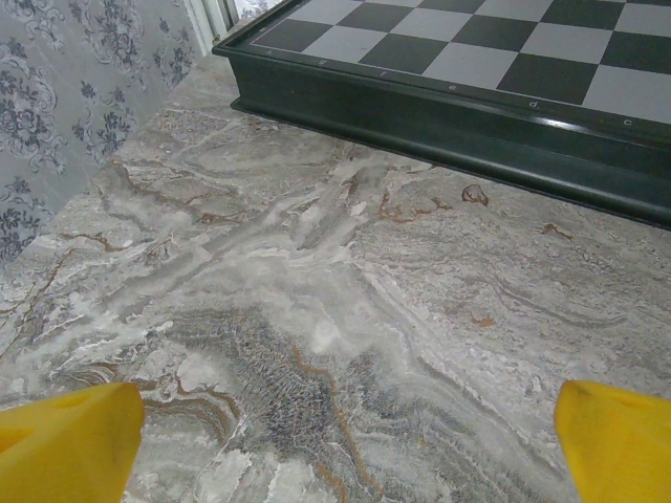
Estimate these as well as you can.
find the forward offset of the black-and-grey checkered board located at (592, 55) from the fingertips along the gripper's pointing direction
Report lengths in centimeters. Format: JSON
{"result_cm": 16.9}
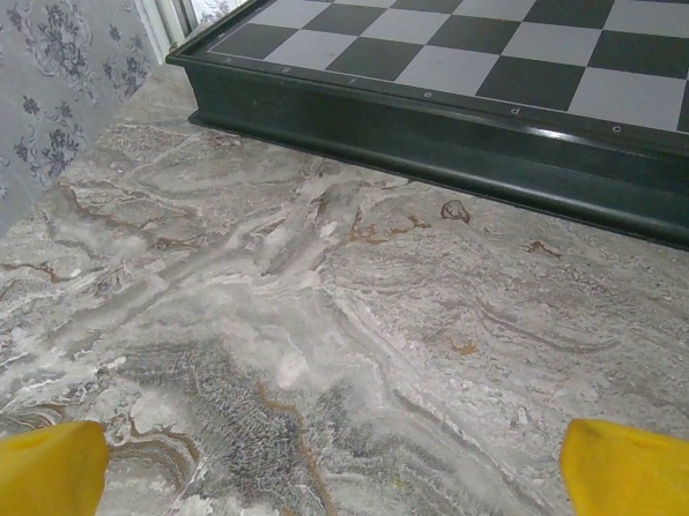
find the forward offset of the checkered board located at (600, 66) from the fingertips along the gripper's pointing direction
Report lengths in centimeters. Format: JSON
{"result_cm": 16.3}
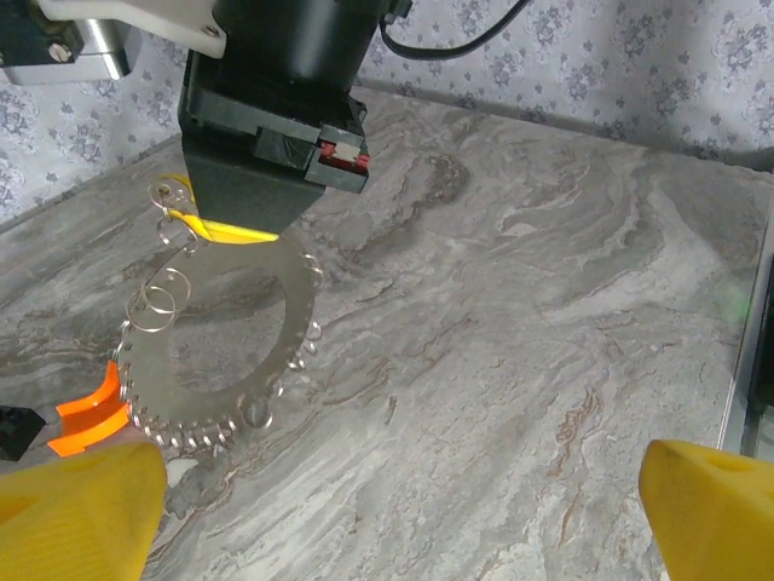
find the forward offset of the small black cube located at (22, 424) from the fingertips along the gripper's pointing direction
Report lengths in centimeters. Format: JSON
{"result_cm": 18.7}
